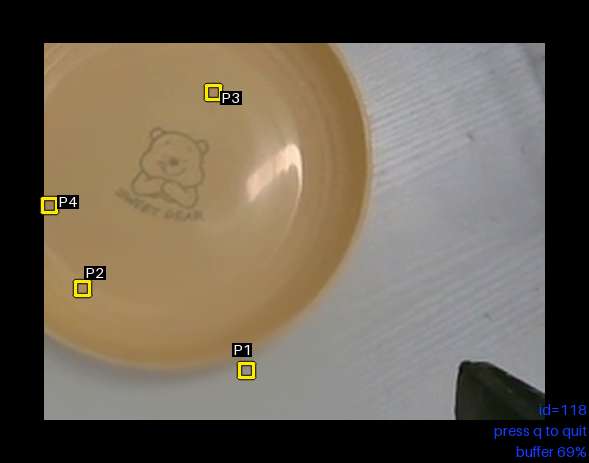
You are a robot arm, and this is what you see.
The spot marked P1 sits 15 inches from the camera.
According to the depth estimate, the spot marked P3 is 15 inches from the camera.
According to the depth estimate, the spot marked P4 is 15 inches from the camera.
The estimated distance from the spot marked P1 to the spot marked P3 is 6 inches.
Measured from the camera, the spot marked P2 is 15 inches away.
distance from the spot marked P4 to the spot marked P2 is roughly 2 inches
